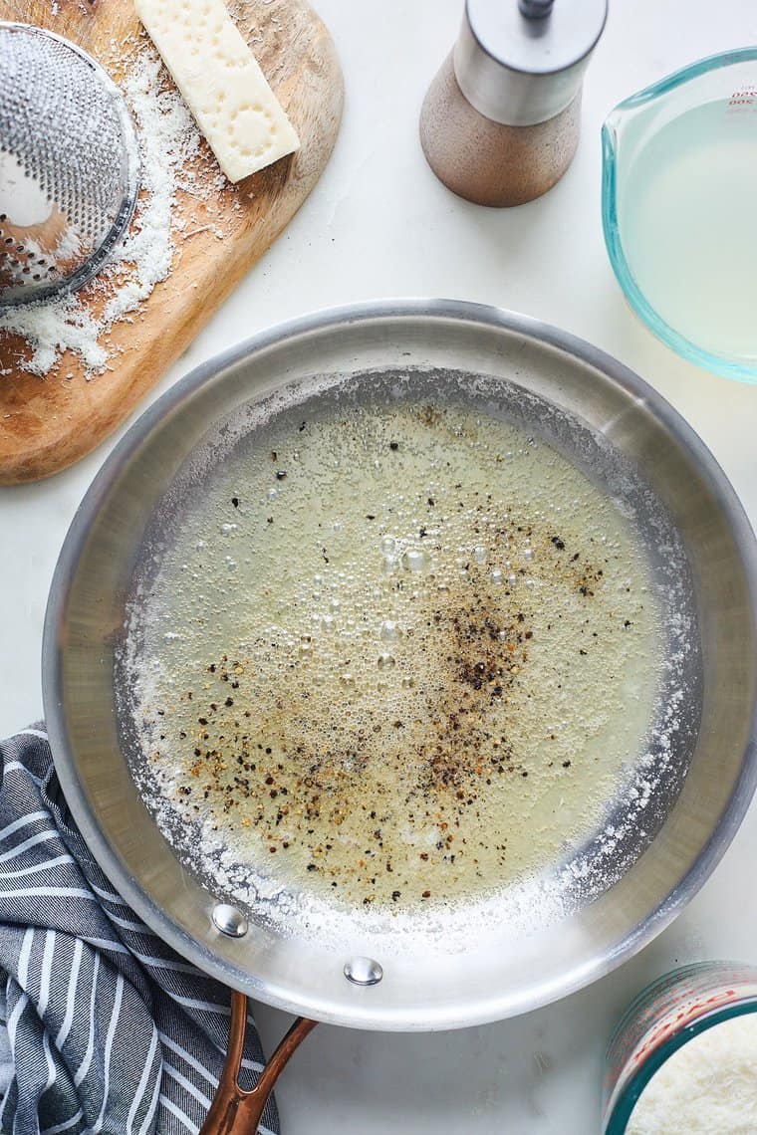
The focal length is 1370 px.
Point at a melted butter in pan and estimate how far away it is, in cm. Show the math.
Pixel: (401, 655)
Endpoints: (143, 705), (656, 605)
Span in the image = sqrt((656 - 143)**2 + (705 - 605)**2) = 523 px
Real span ~ 22.9 cm
Depth = focal length * real span / span in the image = 1370 * 22.9 / 523 = 60.0 cm
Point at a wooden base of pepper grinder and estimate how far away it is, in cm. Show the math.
Pixel: (493, 146)
Endpoints: (420, 123), (567, 168)
Span in the image = sqrt((567 - 420)**2 + (168 - 123)**2) = 154 px
Real span ~ 6.4 cm
Depth = focal length * real span / span in the image = 1370 * 6.4 / 154 = 56.9 cm
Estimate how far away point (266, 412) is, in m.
0.597
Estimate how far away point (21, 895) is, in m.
0.576
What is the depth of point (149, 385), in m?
0.590
